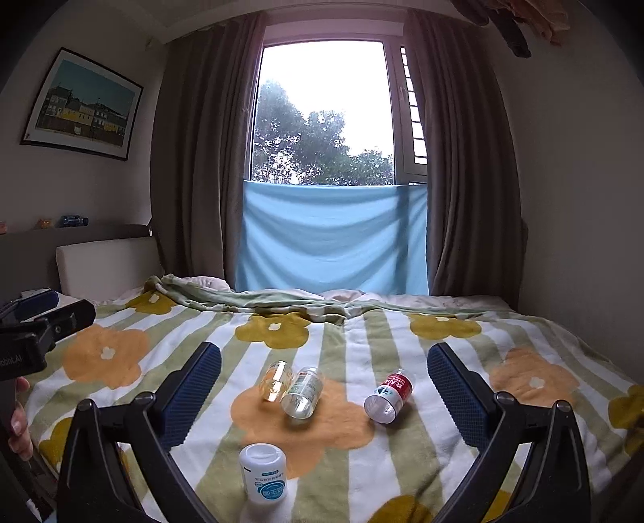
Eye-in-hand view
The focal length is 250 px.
When you look at this picture and think about how far things are from the camera, which would you say is nearer, the green label at column 303, row 392 or the spot at pixel column 168, row 271? Reply in plain English.
Answer: Looks like the green label at column 303, row 392.
The red label at column 400, row 385 from the green label at column 303, row 392, distance? Reply in plain English.
Answer: Straight line: 18.4cm.
Between the spot at pixel column 455, row 88 and the spot at pixel column 168, row 271, what's the distance? Reply in plain English.
Answer: 192.0cm
Which one's further back, the red label at column 400, row 385 or the spot at pixel column 172, row 251? Reply in plain English.
Answer: The spot at pixel column 172, row 251 is more distant.
How far does the spot at pixel column 205, row 387 lie from the point of view of this shot? Reply in plain English.
Answer: The camera is 9.0cm from the spot at pixel column 205, row 387.
At what distance from the camera does the spot at pixel column 446, row 287 appear? Reply in plain English.
Answer: Roughly 119.5cm from the viewpoint.
